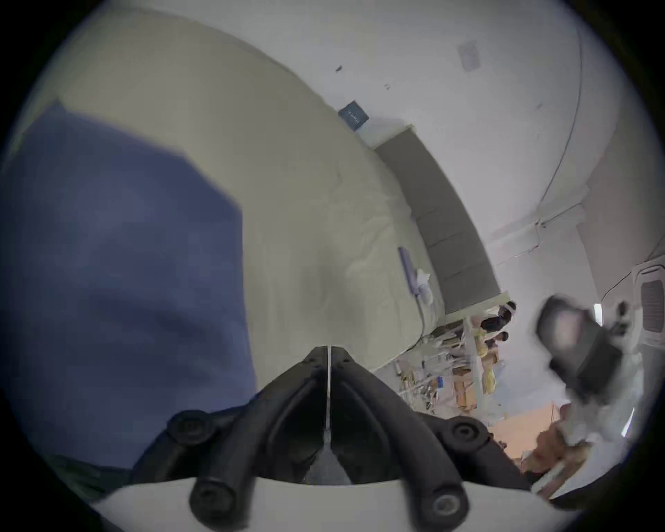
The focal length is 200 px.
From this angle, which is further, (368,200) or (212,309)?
(368,200)

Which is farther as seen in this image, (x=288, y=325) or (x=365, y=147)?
(x=365, y=147)

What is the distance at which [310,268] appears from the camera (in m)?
0.239

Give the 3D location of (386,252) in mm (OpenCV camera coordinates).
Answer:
(141, -38, 503)

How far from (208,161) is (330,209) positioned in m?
0.215

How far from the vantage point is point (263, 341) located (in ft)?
0.509

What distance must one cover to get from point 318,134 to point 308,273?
41.2 centimetres

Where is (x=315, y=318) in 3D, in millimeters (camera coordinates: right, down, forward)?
(-20, 58, 217)

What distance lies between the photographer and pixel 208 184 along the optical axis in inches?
6.05

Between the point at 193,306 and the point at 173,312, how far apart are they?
0.016 metres

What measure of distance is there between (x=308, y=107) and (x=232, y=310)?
662 millimetres

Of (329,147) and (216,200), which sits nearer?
(216,200)

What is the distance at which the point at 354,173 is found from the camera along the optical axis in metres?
0.535

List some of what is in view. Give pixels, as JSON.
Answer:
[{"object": "shirt", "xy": [118, 269]}]

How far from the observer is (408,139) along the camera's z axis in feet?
3.367

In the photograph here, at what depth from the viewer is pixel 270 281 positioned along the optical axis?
0.604 feet

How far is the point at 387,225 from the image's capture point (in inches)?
23.20

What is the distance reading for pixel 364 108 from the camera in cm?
94.3
